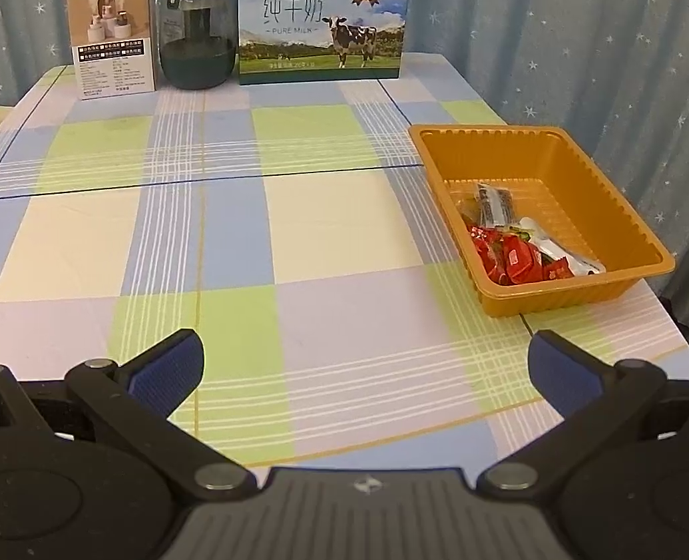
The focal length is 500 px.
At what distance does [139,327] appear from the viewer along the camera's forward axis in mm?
410

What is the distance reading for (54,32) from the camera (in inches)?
37.90

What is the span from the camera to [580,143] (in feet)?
3.650

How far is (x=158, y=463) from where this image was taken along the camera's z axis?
0.218 feet

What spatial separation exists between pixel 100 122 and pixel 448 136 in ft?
1.618

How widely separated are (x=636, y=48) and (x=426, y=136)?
76.9 cm

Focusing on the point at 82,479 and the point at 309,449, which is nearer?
the point at 82,479

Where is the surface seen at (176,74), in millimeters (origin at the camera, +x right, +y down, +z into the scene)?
(-270, -316, 706)

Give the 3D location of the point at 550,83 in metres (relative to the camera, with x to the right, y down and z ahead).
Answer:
(0.450, -0.418, 0.957)

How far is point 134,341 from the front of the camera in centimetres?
39.9

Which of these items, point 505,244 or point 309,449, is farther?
point 505,244

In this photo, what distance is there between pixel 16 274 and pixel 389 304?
1.242 feet

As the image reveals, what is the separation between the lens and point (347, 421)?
36.6 cm

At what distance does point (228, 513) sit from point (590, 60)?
1.150 metres

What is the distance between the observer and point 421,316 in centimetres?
44.3

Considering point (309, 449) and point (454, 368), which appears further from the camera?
point (454, 368)

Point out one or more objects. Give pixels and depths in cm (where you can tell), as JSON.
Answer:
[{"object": "white packet", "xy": [570, 258], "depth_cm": 46.4}, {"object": "table", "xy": [313, 225], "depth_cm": 52.2}, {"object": "orange plastic tray", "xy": [579, 204], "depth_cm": 53.7}, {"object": "blue milk carton box", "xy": [323, 18], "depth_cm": 70.1}, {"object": "white product box", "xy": [114, 42], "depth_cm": 64.6}, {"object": "dark glass jar", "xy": [198, 35]}]

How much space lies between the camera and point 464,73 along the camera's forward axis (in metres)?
0.971
